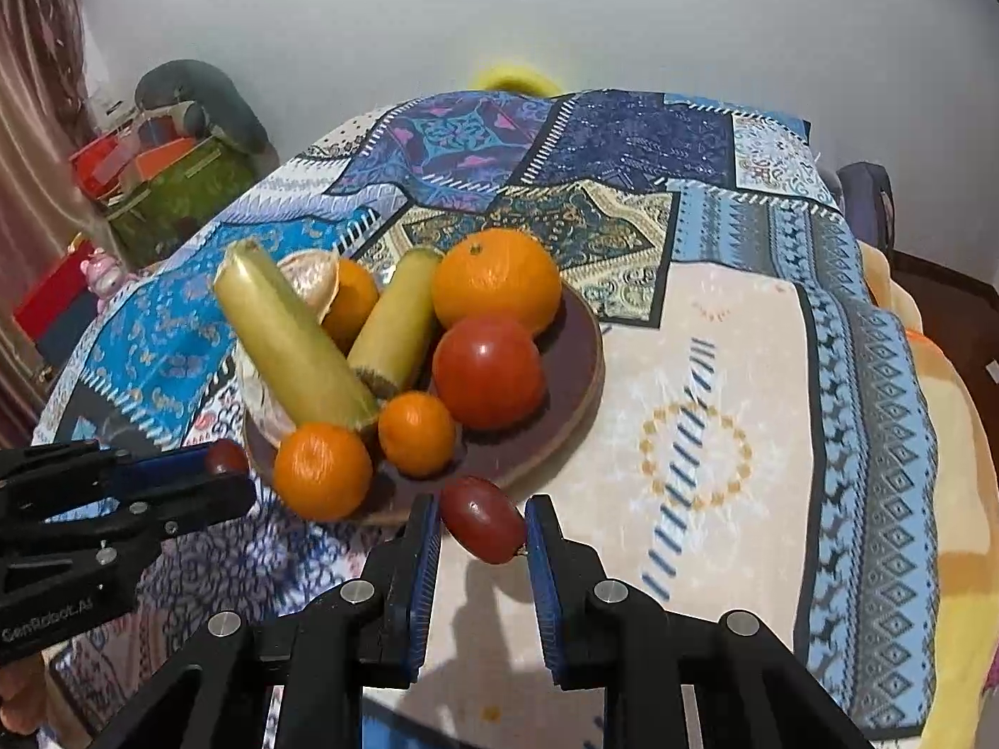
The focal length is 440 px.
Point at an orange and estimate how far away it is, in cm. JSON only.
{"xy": [499, 268], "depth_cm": 20.0}
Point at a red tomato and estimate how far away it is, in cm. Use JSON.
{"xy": [488, 373], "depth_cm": 17.0}
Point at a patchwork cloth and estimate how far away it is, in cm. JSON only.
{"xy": [759, 443], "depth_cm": 17.1}
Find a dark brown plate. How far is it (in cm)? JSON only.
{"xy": [570, 348], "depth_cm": 21.1}
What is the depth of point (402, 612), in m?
0.073
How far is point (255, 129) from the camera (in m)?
1.161
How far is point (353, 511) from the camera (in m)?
0.157
